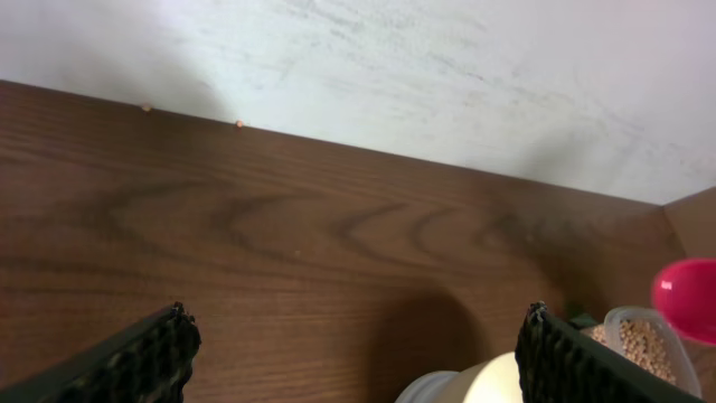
- In the actual world, the spot at (x=698, y=96) is how far from the spot at (x=639, y=177), in mm?
- 259 mm
- how far the spot at (x=204, y=66) from the spot at (x=264, y=326)
I need it in mm.
- 207 mm
- Which has the lower depth value, the spot at (x=639, y=177) or the spot at (x=698, y=96)?
- the spot at (x=698, y=96)
